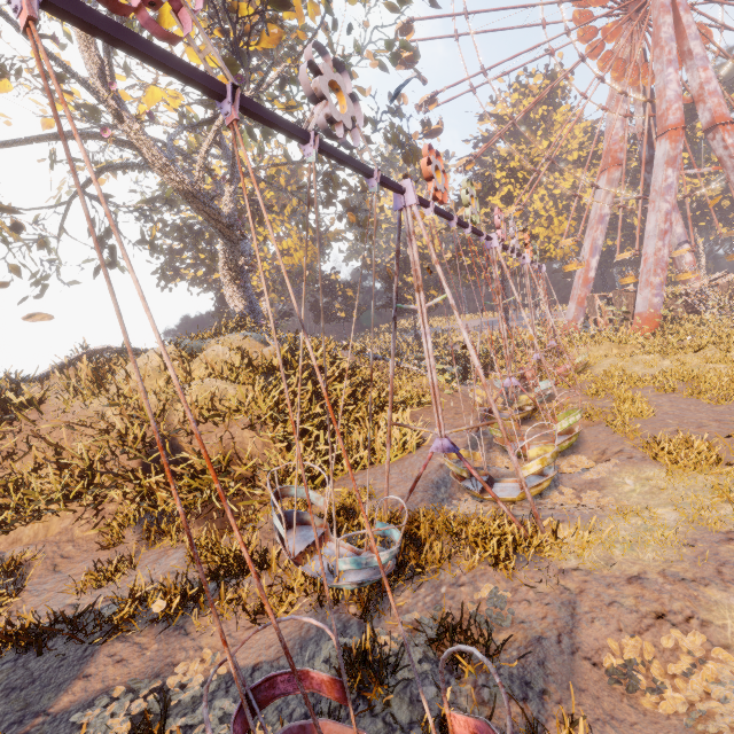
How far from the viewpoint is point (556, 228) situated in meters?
39.7

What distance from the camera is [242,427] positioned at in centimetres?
1053

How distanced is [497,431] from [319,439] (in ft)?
18.4

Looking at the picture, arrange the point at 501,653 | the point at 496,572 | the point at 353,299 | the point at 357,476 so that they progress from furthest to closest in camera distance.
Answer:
1. the point at 353,299
2. the point at 357,476
3. the point at 496,572
4. the point at 501,653

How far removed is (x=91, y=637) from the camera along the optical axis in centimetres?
524

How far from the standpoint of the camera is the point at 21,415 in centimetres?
1134

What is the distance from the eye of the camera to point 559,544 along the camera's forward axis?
582 cm

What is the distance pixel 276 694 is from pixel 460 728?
5.66 feet

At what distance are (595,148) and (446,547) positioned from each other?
6899 centimetres

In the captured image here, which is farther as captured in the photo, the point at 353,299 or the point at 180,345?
the point at 353,299

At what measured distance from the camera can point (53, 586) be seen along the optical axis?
754 cm

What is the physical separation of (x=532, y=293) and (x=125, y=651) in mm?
73329

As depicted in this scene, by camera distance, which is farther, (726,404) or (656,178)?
(656,178)

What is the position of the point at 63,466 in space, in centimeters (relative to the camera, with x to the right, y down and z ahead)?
(-796, 260, 962)

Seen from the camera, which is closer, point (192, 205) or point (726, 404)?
point (726, 404)

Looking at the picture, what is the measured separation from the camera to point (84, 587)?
23.9 feet

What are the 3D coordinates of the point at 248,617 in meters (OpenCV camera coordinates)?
(-1.80, 3.80, 5.57)

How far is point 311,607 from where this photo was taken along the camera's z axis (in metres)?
5.65

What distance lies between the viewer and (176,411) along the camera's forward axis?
36.4ft

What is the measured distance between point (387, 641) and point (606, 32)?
43793 millimetres

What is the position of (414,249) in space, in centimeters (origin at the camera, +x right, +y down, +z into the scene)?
(81, -200, 625)

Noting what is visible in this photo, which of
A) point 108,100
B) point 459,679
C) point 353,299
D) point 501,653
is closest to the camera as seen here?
point 459,679

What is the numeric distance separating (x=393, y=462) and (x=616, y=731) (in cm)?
749
